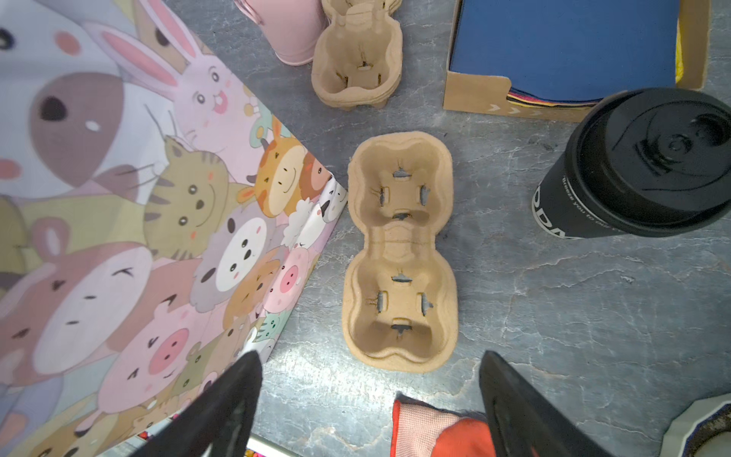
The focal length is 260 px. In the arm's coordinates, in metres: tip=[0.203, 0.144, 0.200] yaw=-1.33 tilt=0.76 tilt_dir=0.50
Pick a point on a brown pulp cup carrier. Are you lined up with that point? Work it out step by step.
Brown pulp cup carrier: pixel (399, 296)
Where the gripper would land if it went straight down: (407, 318)
Gap right in the image ≈ -0.006 m
Gap up in the image ≈ 0.021 m
Image right, in the arm's axes = (cos(yaw), sin(yaw)) = (cos(-1.33), sin(-1.33)) = (0.238, -0.971)
Image up, in the arm's axes = (-sin(yaw), cos(yaw)) = (0.971, 0.238)
Move = gap right * image right + gap up * image up = -0.006 * (0.238, -0.971) + 0.021 * (0.971, 0.238) = (0.019, 0.011) m
Target = tip + move = (0.203, 0.144) + (0.019, 0.011) = (0.222, 0.155) m
Length of the move = sqrt(0.019^2 + 0.011^2) = 0.022 m
Lined up (within 0.02 m)? 0.022 >= 0.02, so no
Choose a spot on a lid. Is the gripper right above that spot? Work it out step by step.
Lid: pixel (668, 129)
Where the gripper would land if it went straight down: (407, 318)
Gap right in the image ≈ 0.165 m
Gap up in the image ≈ 0.110 m
Image right, in the arm's axes = (cos(yaw), sin(yaw)) = (cos(-1.33), sin(-1.33)) = (0.238, -0.971)
Image up, in the arm's axes = (-sin(yaw), cos(yaw)) = (0.971, 0.238)
Move = gap right * image right + gap up * image up = 0.165 * (0.238, -0.971) + 0.110 * (0.971, 0.238) = (0.146, -0.134) m
Target = tip + move = (0.203, 0.144) + (0.146, -0.134) = (0.349, 0.010) m
Length of the move = sqrt(0.146^2 + (-0.134)^2) = 0.198 m
Lined up (within 0.02 m)? 0.198 >= 0.02, so no
